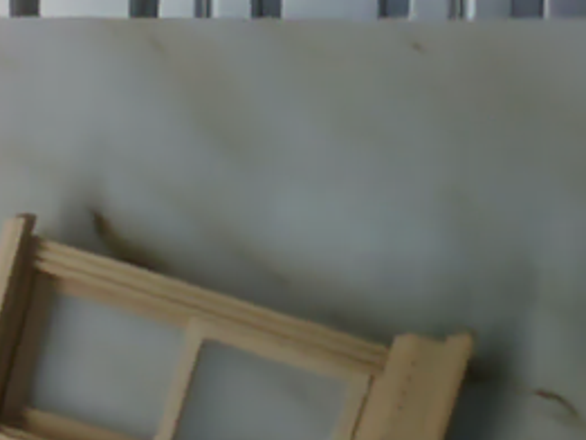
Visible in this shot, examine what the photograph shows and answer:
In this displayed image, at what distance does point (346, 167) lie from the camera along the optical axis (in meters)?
0.316

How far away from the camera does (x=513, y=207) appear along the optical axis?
310mm

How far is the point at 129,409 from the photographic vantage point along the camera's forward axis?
32.8 centimetres

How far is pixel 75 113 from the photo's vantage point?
0.326 meters

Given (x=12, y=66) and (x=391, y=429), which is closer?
(x=391, y=429)

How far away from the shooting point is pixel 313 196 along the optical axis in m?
0.318

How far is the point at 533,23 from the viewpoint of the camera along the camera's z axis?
0.304m

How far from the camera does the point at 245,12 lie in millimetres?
317

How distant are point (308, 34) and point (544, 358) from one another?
0.123 m

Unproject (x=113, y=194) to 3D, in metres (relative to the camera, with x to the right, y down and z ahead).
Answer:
(-0.058, -0.008, 0.327)

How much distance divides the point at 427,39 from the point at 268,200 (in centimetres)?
7.0

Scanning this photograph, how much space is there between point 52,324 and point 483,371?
13.8 cm

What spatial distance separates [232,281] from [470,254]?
7.5 cm

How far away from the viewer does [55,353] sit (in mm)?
330

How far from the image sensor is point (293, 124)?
1.039 feet

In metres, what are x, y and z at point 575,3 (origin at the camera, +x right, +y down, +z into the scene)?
(0.085, -0.065, 0.303)

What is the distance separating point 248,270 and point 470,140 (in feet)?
0.265

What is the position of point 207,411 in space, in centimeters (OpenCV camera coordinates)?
(-2.7, 6.1, 32.7)

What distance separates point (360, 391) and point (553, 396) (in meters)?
0.059
